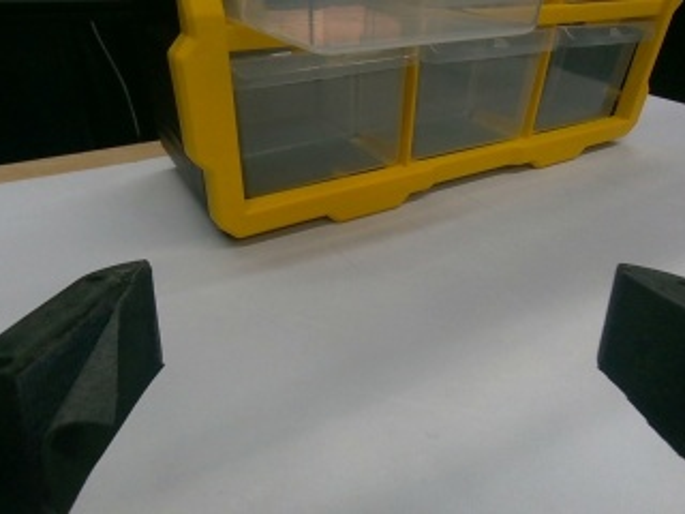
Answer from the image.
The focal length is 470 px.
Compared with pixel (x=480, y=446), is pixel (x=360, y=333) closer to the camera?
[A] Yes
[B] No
B

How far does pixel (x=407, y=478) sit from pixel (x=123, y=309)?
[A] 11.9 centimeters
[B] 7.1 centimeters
A

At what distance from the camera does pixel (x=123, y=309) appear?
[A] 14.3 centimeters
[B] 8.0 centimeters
B

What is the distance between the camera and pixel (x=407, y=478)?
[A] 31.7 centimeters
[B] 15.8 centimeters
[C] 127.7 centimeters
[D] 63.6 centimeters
B

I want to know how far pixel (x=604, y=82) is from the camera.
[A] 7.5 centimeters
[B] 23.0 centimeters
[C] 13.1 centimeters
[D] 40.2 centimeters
D

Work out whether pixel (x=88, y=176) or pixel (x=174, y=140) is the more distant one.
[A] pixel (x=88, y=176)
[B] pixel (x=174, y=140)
A

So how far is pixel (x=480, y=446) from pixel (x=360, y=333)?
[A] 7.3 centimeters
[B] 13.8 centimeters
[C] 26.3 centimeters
A

